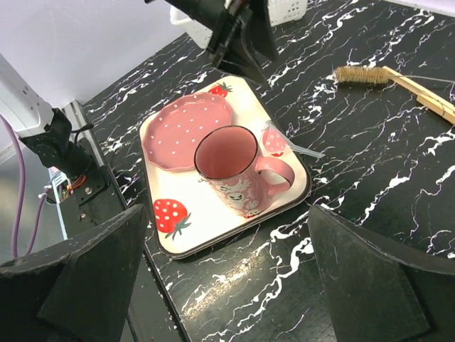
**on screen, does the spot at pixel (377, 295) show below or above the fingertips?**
below

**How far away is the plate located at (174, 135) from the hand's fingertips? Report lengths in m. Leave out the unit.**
0.448

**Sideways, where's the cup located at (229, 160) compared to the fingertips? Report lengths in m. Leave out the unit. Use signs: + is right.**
0.002

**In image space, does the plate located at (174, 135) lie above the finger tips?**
yes

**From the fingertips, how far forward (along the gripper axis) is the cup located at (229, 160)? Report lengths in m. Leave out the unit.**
0.194

